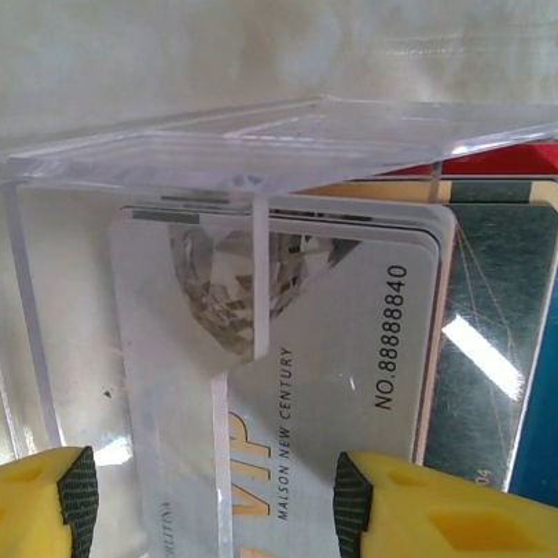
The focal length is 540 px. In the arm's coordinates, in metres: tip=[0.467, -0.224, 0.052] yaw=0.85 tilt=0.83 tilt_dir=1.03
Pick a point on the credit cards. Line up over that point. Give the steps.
Credit cards: at (331, 316)
Spot straight below the gripper: (104, 405)
Gap right in the image ≈ 0.013 m
Gap up in the image ≈ 0.030 m
Image right, in the arm's axes = (cos(yaw), sin(yaw)) = (cos(0.85), sin(0.85)) = (0.660, 0.751)
Image up, in the arm's axes = (-sin(yaw), cos(yaw)) = (-0.751, 0.660)
Move = gap right · image right + gap up · image up = 0.013 · (0.660, 0.751) + 0.030 · (-0.751, 0.660) = (-0.014, 0.030) m
Goal = tip + move = (0.467, -0.224) + (-0.014, 0.030) = (0.453, -0.194) m
Distance to move = √((-0.014)² + 0.030²) = 0.033 m
Lined up before the move (within 0.02 m)? 0.033 ≥ 0.02, so no
